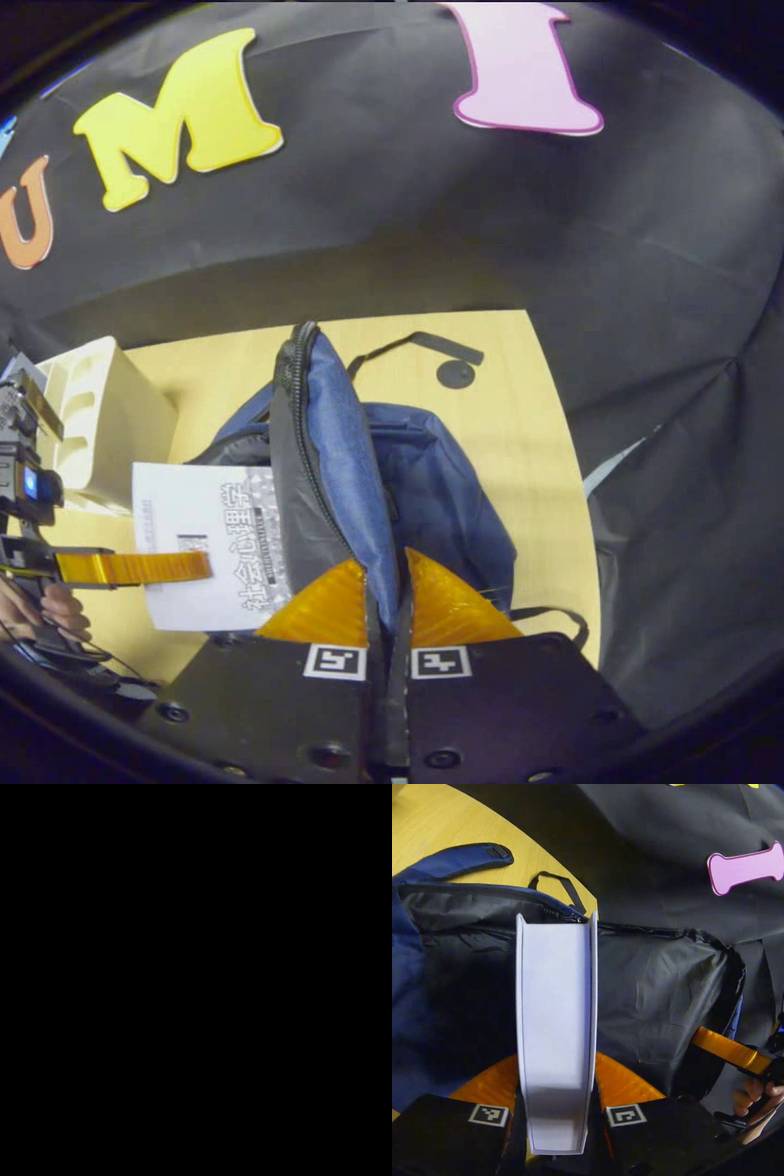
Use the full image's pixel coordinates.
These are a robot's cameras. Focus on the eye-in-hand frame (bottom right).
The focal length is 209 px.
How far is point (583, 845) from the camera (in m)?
0.410
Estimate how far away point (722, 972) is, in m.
0.171
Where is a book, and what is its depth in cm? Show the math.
Position in the image: (555, 1030)
Endpoints: (516, 1034), (597, 1034)
Apparent size = 597 − 516 = 81 px
Actual size ≈ 4.1 cm
Depth = focal length × actual size ÷ apparent size = 209 × 4.1 ÷ 81 = 10.6 cm
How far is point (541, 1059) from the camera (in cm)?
10.0
